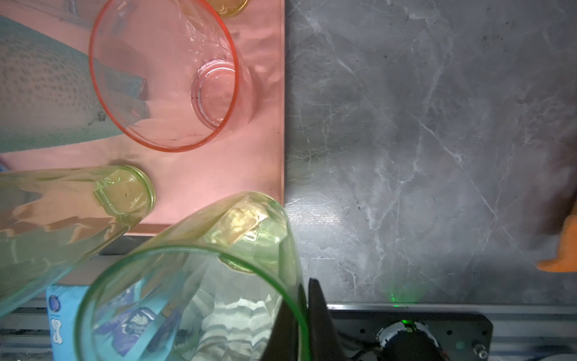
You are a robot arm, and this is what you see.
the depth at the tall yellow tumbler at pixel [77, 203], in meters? 0.150m.
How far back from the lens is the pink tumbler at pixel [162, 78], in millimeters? 200mm.
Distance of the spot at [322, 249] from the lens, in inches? 9.1in.
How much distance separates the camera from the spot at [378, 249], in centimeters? 22.9cm.
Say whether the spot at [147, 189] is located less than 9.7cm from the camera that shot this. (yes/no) No.
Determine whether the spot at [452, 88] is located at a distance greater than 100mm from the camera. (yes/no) Yes.
